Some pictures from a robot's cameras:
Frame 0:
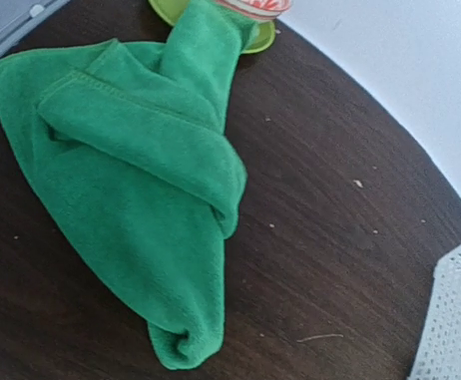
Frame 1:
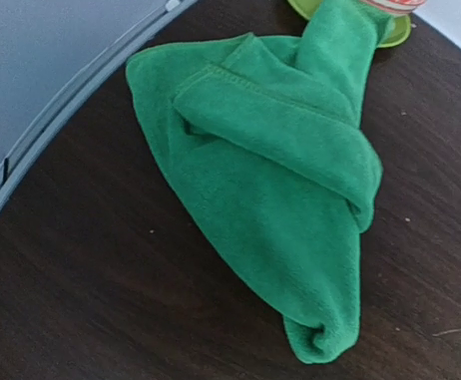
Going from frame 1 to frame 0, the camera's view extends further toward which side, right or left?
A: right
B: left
A
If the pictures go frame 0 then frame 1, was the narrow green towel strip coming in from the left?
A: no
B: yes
B
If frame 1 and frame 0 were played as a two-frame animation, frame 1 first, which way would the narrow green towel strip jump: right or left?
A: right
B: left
B
